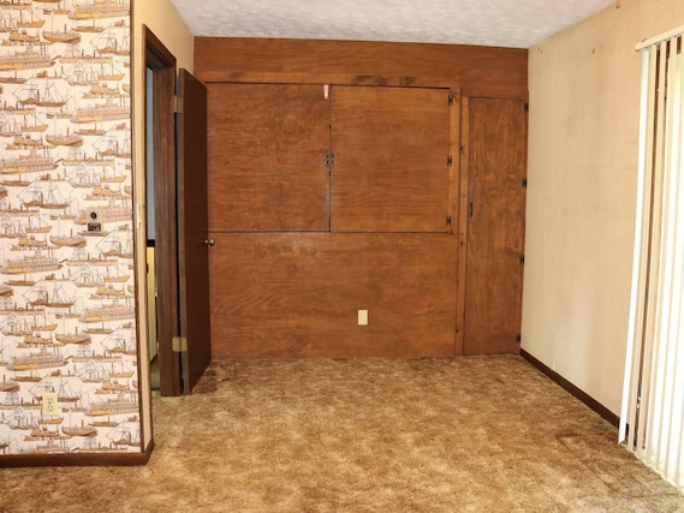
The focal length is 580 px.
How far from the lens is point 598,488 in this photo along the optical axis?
2596 mm

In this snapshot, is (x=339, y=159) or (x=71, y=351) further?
(x=339, y=159)

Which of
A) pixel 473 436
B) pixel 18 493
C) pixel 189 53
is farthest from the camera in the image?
pixel 189 53

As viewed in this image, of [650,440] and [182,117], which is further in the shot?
[182,117]

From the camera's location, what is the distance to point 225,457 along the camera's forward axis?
2.93 meters

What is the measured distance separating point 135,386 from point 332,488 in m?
1.07

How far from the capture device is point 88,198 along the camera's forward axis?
2764 millimetres

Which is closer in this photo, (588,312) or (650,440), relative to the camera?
(650,440)

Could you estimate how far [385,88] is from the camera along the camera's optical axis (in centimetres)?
448

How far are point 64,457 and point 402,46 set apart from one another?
3528mm

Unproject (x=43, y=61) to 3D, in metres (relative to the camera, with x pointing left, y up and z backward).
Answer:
(1.36, 0.89, -2.70)

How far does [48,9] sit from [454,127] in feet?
9.51

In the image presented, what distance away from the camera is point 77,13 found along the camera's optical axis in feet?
8.81

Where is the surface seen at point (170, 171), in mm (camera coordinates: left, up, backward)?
(1073, 533, -3672)

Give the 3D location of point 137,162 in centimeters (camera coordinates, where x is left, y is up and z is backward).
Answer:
(98, 45, -283)

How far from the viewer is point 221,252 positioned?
14.8 feet

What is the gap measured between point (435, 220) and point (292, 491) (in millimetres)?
2598

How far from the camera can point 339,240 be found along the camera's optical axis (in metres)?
4.55

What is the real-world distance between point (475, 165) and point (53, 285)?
3.13 meters

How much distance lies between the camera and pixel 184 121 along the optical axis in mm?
3709

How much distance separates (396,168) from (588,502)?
278 cm

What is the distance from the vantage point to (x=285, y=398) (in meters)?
3.77

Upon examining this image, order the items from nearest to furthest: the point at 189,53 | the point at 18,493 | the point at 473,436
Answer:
1. the point at 18,493
2. the point at 473,436
3. the point at 189,53
